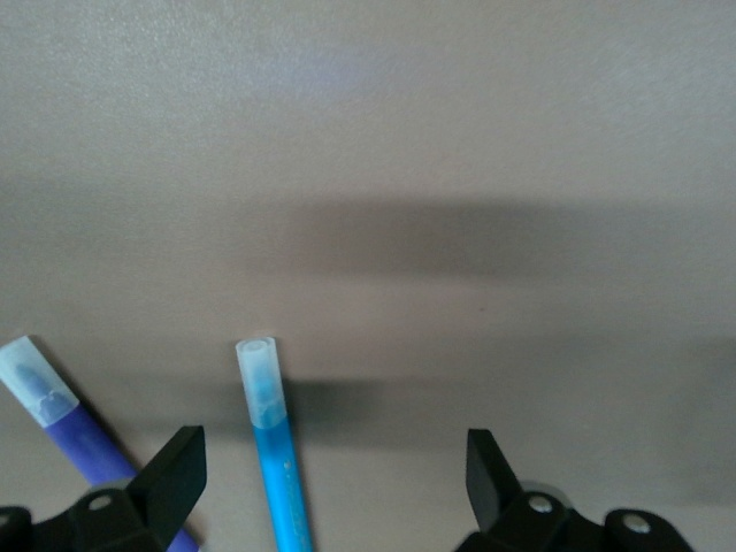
**Question:** From the camera, how far is pixel (615, 186)? [millimetres]
**Answer:** 174mm

**Question:** Tell me how far into the scene pixel (0, 242) sits, measured from the camera. [millimetres]
**Answer:** 169mm

**Question:** I want to know how far pixel (227, 337) is from the camera. [millimetres]
**Answer:** 185mm

**Question:** From this vantage point, how far off is pixel (357, 427)? [millimetres]
**Answer:** 201mm

**Question:** Which object lies further away from the lens, pixel (10, 393) or pixel (389, 86)?
**Answer:** pixel (10, 393)

**Question:** What's the distance from my viewpoint to pixel (83, 106)? [millimetres]
**Answer:** 156mm

**Question:** Pixel (0, 242) to pixel (615, 186), how far? [millimetres]
**Answer:** 239mm

